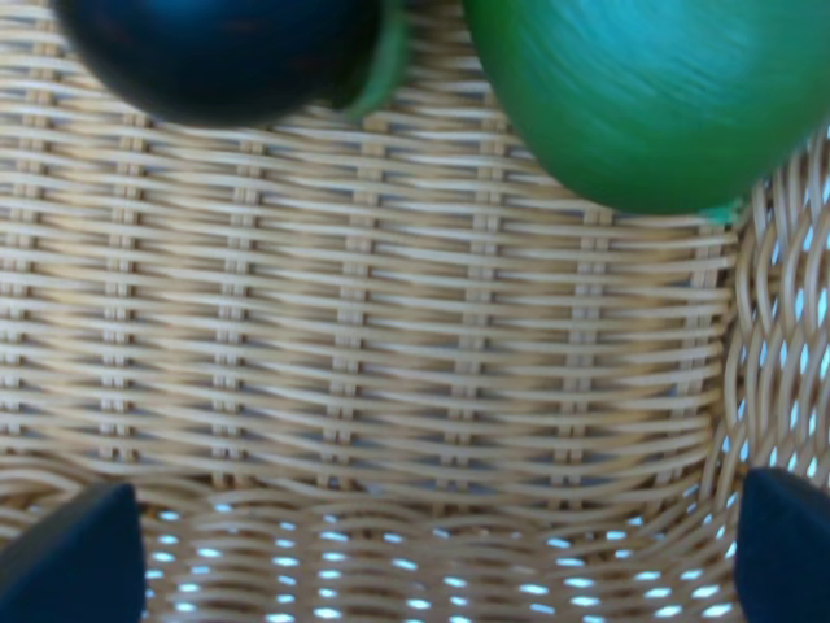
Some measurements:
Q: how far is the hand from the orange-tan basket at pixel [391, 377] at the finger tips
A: About 2.7 inches straight-line.
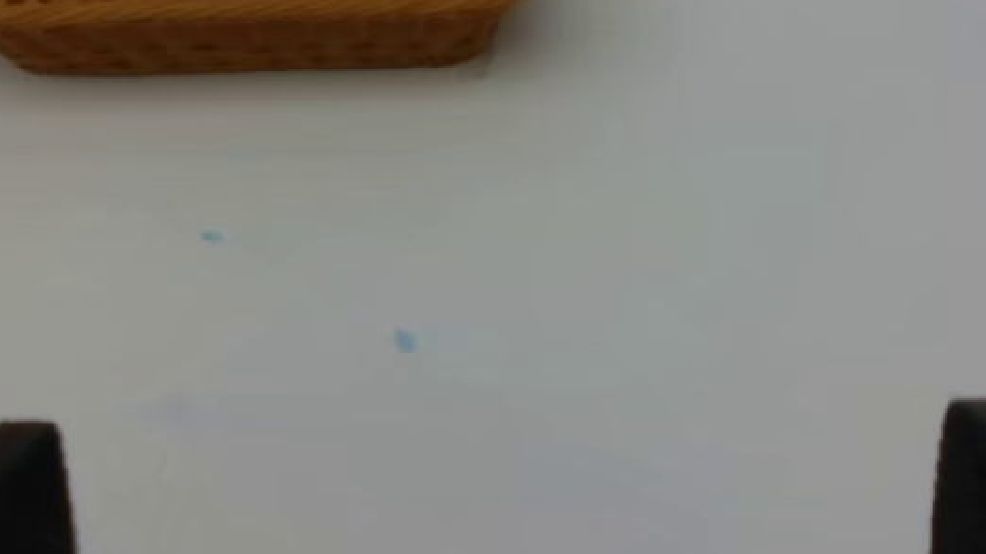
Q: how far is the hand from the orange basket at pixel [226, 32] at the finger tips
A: About 16.2 inches straight-line.
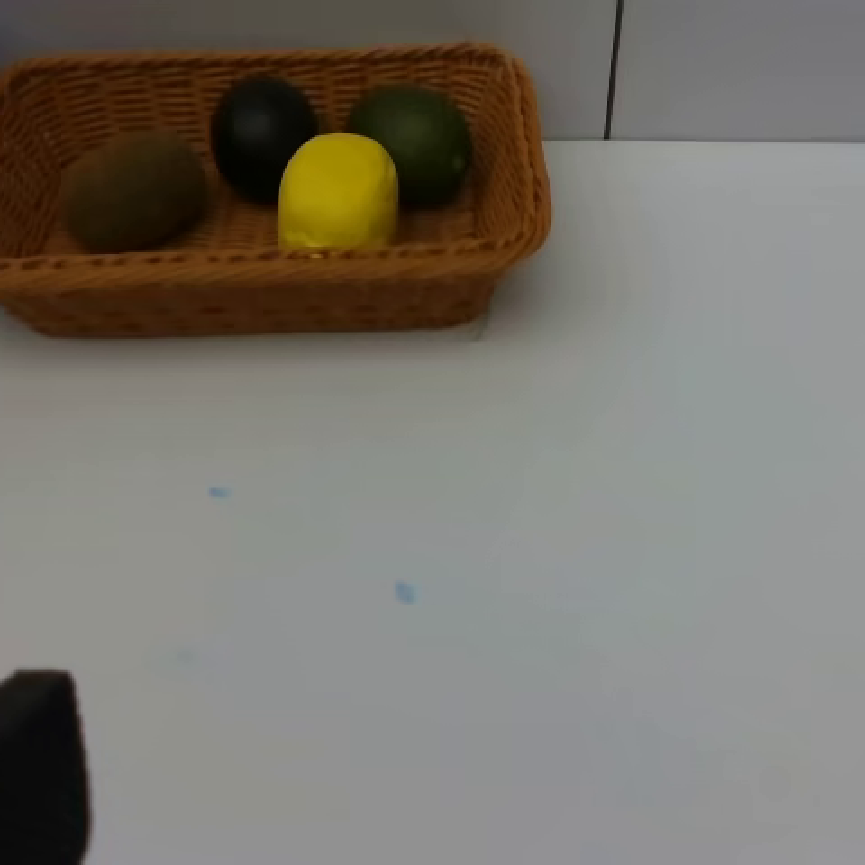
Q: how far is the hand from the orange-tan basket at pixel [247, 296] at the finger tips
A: About 16.2 inches straight-line.
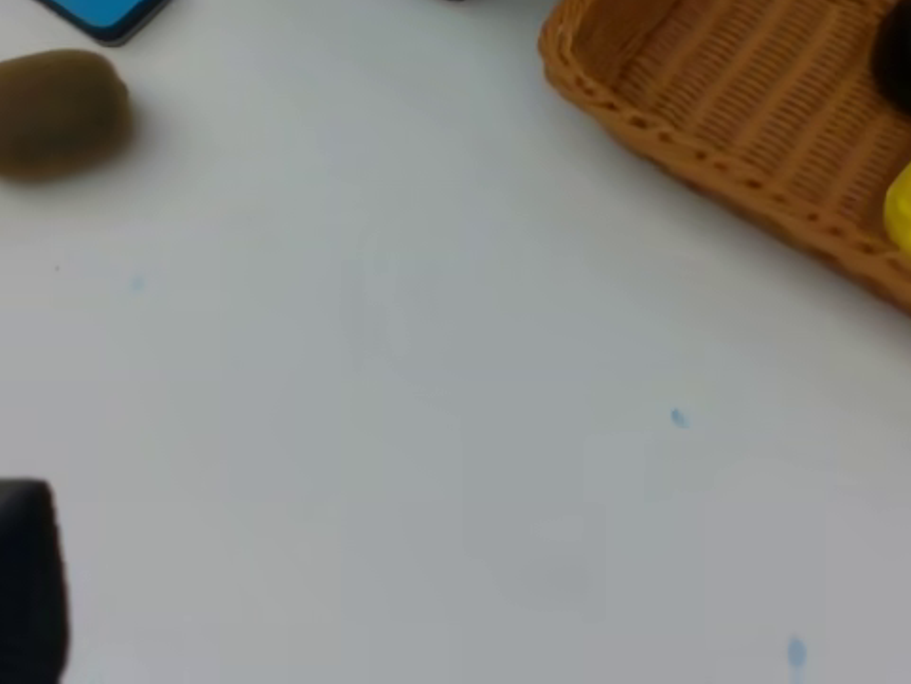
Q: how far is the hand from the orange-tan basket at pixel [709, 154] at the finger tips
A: About 15.0 inches straight-line.
